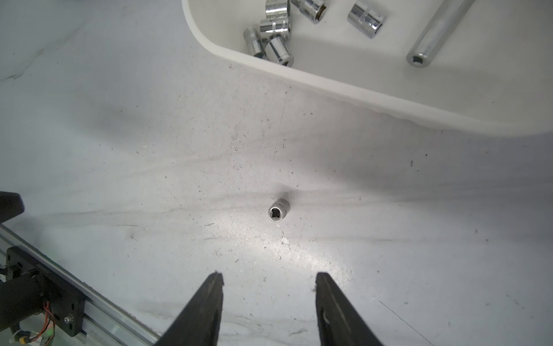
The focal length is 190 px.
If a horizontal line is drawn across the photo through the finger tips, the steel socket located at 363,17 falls above it.
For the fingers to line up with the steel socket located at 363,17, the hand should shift 0.075 metres to the right.
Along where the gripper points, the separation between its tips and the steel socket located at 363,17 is 0.130 metres.
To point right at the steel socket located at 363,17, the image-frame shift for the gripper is up.
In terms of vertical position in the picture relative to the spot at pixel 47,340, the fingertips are further up.
